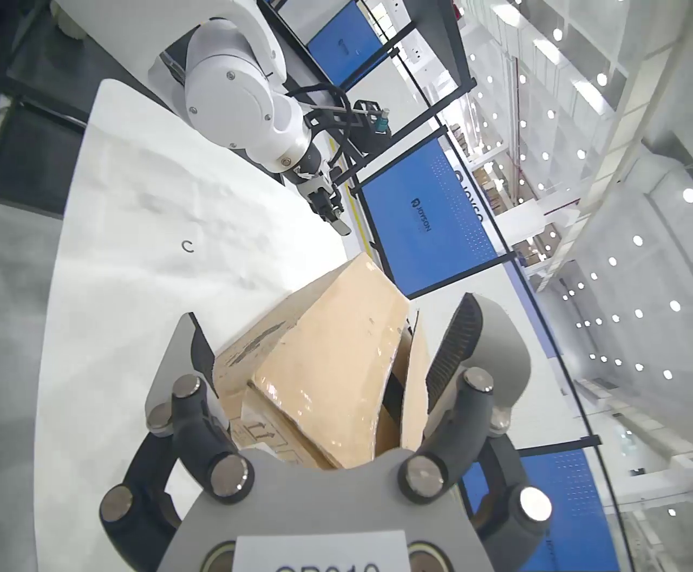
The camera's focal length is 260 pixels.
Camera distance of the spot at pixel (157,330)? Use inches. About 11.9in from the camera.
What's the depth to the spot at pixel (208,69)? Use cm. Looks like 20.5cm.
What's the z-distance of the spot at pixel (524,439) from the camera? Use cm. The camera is 191.0cm from the spot at pixel (524,439).
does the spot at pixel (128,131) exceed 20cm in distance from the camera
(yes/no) Yes
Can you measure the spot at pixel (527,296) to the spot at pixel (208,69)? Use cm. The distance is about 249.9cm.
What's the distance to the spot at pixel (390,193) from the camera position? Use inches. Roughly 110.4in from the viewpoint.
